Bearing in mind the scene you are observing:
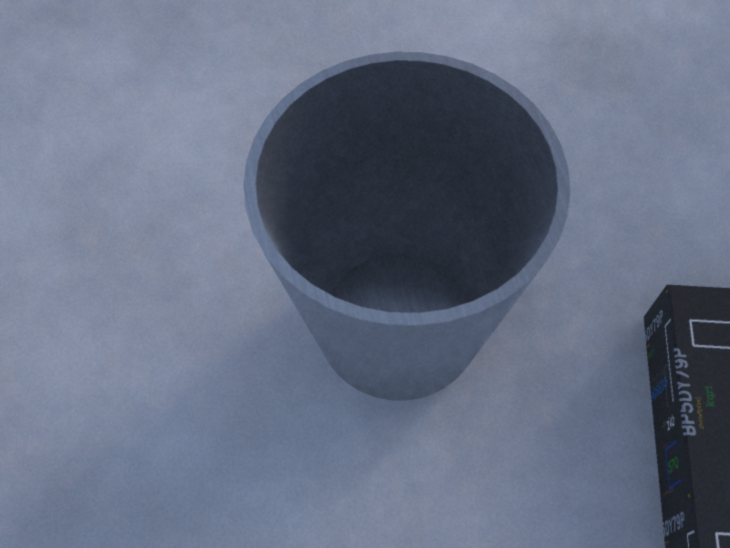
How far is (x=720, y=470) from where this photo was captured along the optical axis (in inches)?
8.84

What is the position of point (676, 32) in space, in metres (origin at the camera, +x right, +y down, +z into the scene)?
(0.130, -0.101, 0.334)

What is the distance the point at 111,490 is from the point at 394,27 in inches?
8.39

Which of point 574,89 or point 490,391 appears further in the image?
point 574,89

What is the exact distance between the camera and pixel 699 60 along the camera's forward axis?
0.327 m

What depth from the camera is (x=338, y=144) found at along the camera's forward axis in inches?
9.11

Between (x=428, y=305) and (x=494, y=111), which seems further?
(x=428, y=305)

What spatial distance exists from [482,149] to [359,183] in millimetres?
42

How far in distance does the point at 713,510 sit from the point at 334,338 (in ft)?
0.377

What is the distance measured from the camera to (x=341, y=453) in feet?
0.838

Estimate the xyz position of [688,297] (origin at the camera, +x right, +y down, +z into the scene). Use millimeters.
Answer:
(101, 7, 249)

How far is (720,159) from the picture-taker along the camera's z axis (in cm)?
30.4

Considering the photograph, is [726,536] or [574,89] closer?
[726,536]

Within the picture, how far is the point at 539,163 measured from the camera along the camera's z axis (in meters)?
0.206

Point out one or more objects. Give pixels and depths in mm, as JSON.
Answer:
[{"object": "cup", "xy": [405, 212], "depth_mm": 264}]

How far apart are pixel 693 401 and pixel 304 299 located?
12.4cm

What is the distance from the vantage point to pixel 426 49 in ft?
1.088

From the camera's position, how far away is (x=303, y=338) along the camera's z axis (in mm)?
274
